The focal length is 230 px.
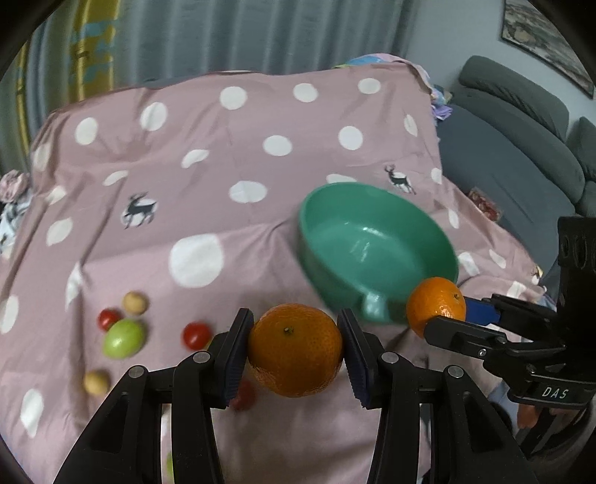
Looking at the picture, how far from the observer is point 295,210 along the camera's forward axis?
1.050ft

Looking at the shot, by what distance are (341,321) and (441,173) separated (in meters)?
0.704

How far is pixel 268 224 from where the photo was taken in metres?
0.298

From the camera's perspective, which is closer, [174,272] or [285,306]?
[285,306]

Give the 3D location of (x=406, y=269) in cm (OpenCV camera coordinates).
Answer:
(16.3, 2.2, 31.3)

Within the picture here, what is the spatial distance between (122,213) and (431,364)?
0.508 metres

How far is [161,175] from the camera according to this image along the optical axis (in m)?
0.401

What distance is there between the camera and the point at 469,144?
55.4 cm

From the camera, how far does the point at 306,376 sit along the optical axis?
8.3 centimetres

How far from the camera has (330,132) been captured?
54.3 cm

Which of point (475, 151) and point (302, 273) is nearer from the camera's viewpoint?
point (302, 273)

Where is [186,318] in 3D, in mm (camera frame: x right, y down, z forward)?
(-119, 70, 222)

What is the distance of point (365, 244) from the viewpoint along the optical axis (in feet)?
1.109

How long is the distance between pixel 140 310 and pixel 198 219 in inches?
6.65

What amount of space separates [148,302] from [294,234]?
205 millimetres

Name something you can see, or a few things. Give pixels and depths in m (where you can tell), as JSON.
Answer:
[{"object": "green bowl", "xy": [376, 227], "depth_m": 0.347}, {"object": "smooth green fruit", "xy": [123, 338], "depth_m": 0.162}, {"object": "creased pink bedsheet", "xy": [223, 156], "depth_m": 0.452}, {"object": "grey padded sofa", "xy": [522, 123]}]

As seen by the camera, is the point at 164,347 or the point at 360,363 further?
the point at 164,347

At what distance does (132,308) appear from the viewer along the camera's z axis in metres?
0.198
